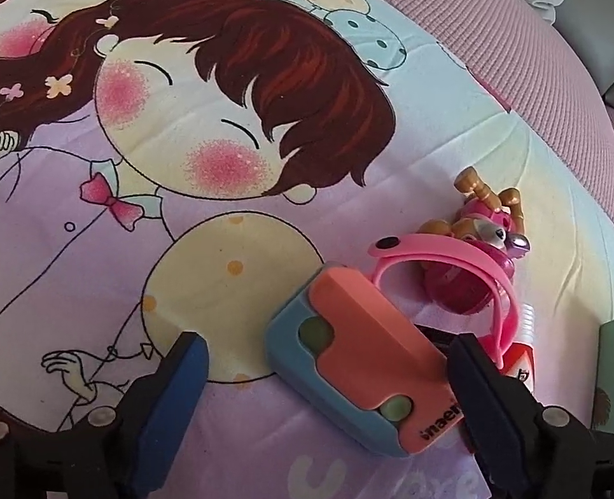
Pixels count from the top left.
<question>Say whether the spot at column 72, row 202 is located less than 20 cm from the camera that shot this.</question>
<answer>Yes</answer>
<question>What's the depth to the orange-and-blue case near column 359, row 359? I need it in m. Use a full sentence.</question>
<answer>Relative to the camera, the orange-and-blue case near column 359, row 359 sits at a depth of 0.113 m.</answer>
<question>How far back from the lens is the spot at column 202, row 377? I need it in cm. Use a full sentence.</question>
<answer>The spot at column 202, row 377 lies at roughly 10.9 cm from the camera.</answer>
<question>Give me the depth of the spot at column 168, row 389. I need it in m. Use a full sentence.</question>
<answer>The spot at column 168, row 389 lies at roughly 0.087 m from the camera.</answer>
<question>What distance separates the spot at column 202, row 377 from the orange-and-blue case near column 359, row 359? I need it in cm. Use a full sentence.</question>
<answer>The estimated distance from the orange-and-blue case near column 359, row 359 to the spot at column 202, row 377 is 4.7 cm.</answer>
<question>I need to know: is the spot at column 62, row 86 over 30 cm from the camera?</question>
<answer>No</answer>
